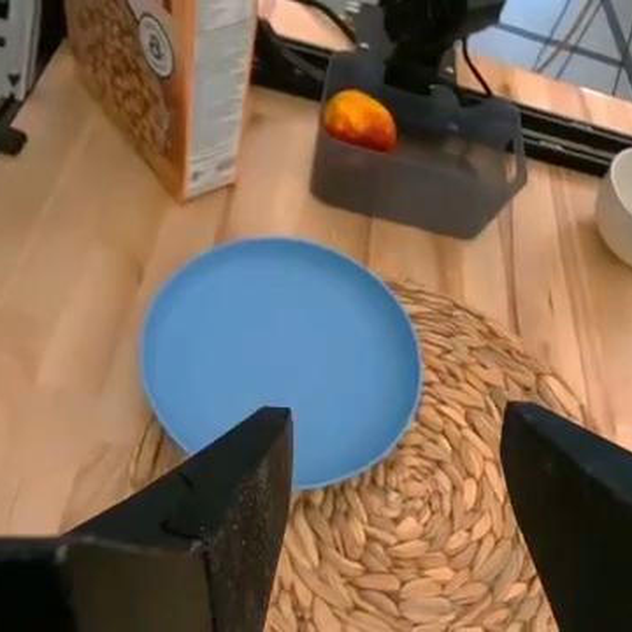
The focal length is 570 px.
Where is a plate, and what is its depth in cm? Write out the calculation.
Position in the image: (278, 327)
Edges: (147, 314), (416, 402)
Span in pixels = sqrt((416 - 147)^2 + (402 - 314)^2) = 283 px
Real span: about 19.7 cm
Distance = focal length * real span / span in pixels = 570 * 19.7 / 283 = 39.7 cm
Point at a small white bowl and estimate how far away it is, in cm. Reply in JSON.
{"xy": [625, 192], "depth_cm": 61.5}
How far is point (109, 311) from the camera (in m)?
0.428
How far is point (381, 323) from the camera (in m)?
0.448
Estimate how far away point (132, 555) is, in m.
0.041
